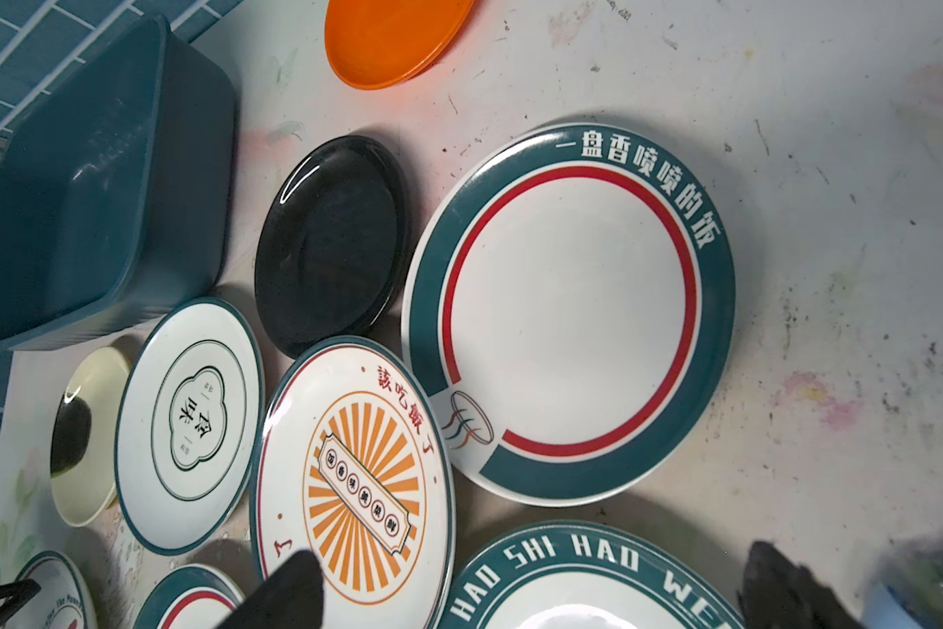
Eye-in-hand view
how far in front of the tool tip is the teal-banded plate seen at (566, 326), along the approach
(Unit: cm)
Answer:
14.9
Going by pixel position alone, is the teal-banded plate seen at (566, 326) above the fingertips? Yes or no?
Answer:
Yes.
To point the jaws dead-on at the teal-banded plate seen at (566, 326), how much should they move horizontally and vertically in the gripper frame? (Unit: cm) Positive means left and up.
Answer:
[-2.4, -3.0]
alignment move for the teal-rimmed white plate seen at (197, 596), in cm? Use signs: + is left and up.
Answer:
[23.4, -23.7]
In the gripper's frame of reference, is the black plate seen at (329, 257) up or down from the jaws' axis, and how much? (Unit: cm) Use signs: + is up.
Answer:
-3.4
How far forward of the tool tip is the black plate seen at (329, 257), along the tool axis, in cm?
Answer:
25.3
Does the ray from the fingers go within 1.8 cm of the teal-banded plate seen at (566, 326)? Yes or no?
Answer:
No.
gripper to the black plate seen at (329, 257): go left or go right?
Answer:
left
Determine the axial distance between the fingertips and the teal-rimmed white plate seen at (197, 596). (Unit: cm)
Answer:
15.0
